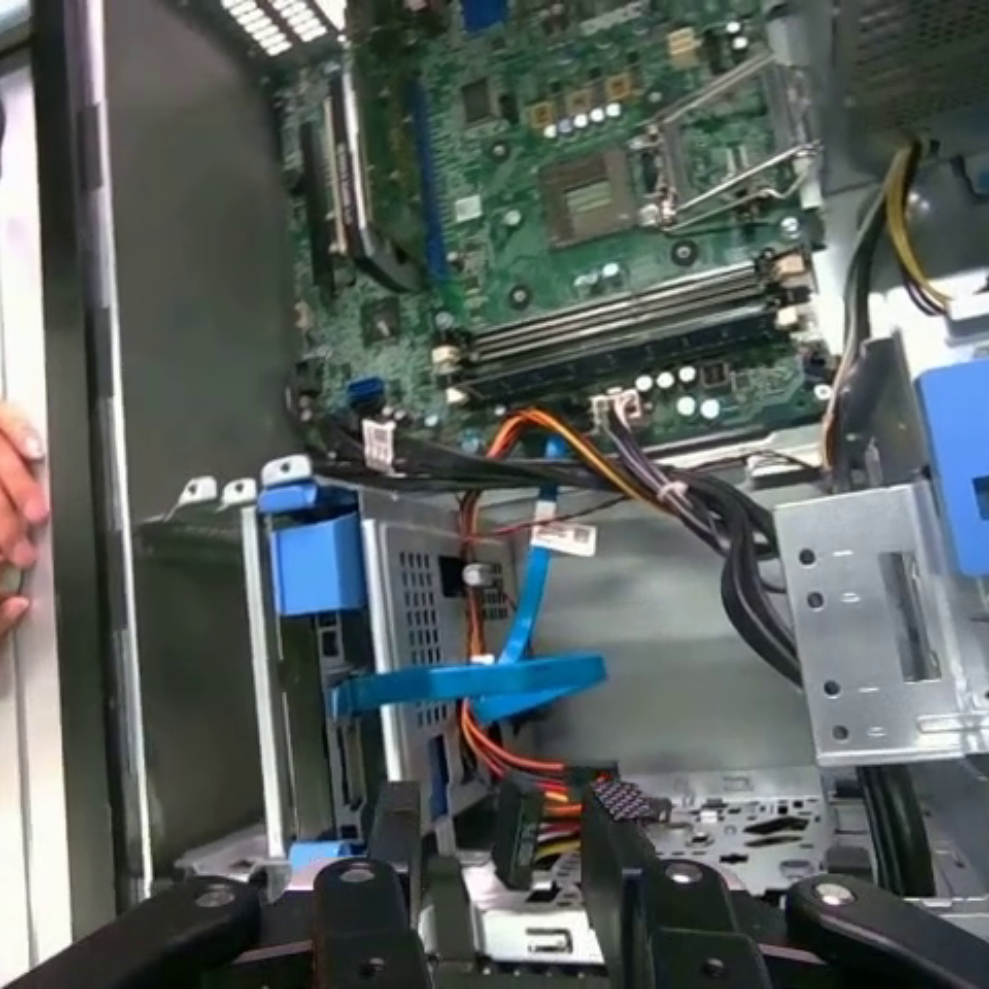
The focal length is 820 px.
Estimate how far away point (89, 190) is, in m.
0.283
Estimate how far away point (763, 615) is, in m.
0.232
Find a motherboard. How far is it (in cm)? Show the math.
Position in the image: (551, 215)
Opposite edges: (292, 228), (813, 217)
Size in pixels = √((813 − 292)² + (228 − 217)²) = 521 px
Real size ≈ 25.9 cm
Distance = focal length × real size ÷ size in pixels = 820 × 25.9 ÷ 521 = 40.8 cm
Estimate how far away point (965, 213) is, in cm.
32.4
